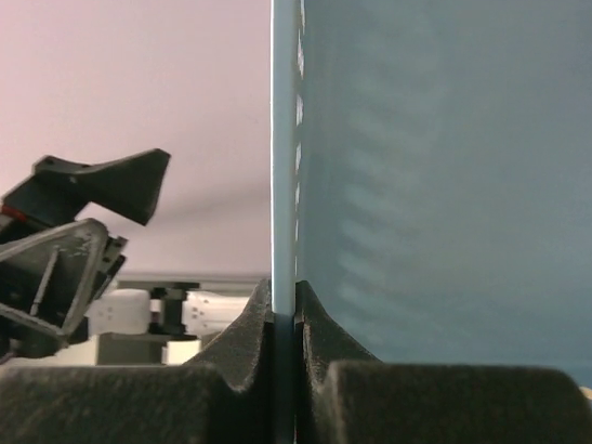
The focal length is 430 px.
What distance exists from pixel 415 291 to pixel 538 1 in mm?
124

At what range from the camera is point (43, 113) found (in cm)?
65.8

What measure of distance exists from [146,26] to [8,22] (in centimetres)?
18.8

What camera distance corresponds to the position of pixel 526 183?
0.182 metres

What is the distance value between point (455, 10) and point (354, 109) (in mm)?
52

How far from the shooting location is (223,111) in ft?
2.188

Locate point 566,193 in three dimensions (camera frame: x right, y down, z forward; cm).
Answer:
(11.5, -1.2, 18.2)

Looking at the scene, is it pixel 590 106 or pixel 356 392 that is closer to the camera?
pixel 356 392

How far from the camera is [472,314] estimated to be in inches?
7.68

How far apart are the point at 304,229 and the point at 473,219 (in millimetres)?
74

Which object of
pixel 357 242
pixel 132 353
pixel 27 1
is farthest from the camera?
pixel 132 353

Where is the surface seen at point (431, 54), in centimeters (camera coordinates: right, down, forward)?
(5.3, -6.5, 16.9)

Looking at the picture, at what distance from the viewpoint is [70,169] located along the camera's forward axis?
0.345 metres

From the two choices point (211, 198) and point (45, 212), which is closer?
point (45, 212)

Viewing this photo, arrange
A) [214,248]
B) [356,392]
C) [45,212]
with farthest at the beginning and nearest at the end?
1. [214,248]
2. [45,212]
3. [356,392]

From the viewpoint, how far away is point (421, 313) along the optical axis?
0.195 metres

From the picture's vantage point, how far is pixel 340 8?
0.533ft

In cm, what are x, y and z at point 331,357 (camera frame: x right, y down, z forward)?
(0.7, 2.5, 7.9)

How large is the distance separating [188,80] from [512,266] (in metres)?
0.562

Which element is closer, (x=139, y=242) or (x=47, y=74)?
(x=47, y=74)

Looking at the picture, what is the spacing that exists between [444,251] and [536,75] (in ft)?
0.259

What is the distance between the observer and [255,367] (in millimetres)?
73

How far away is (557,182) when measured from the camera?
181 millimetres
